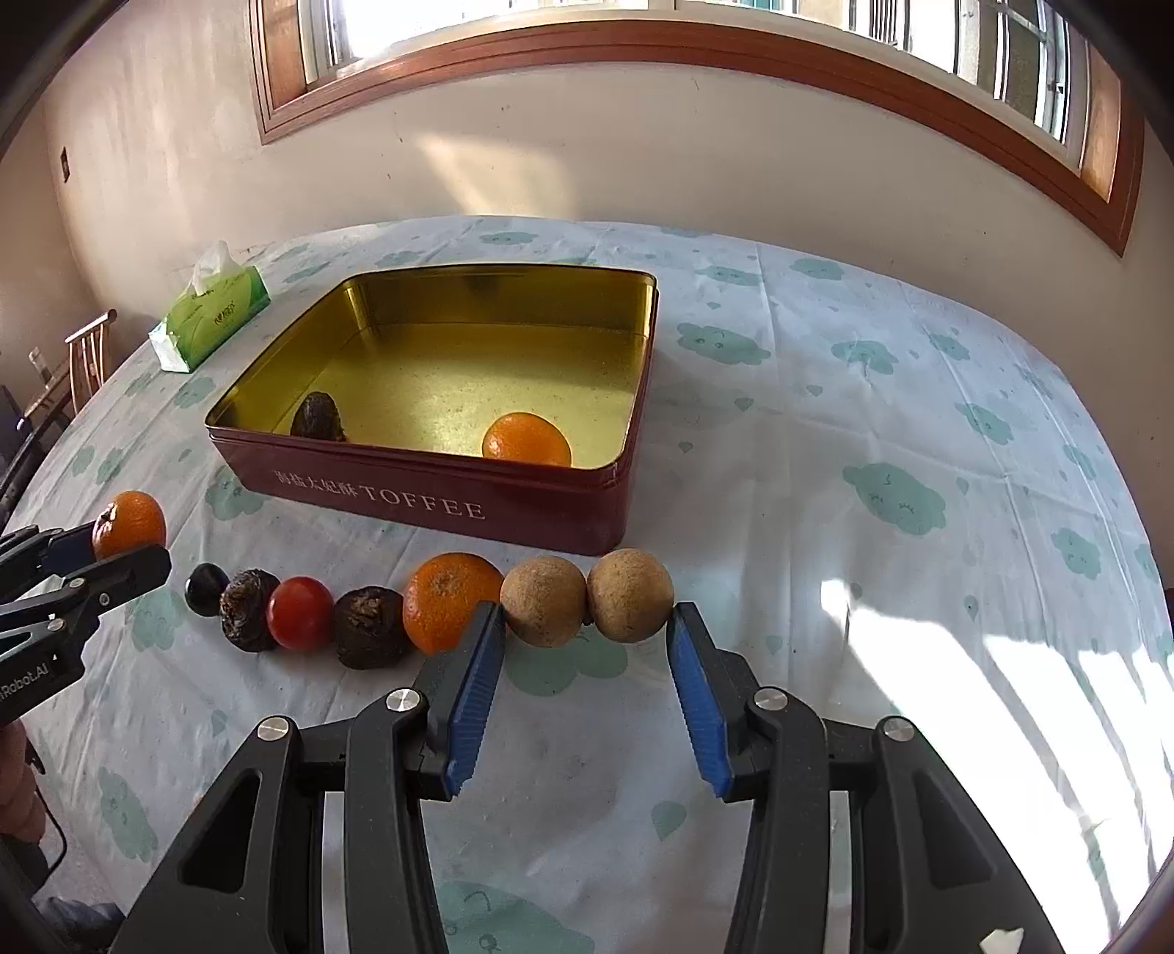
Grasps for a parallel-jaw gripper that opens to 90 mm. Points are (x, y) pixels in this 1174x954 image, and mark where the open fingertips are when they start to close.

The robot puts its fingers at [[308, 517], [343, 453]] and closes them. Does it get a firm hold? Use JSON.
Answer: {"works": true}

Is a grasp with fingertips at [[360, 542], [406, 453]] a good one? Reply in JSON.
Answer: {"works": true}

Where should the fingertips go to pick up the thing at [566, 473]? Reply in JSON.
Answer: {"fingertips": [[602, 459], [657, 480]]}

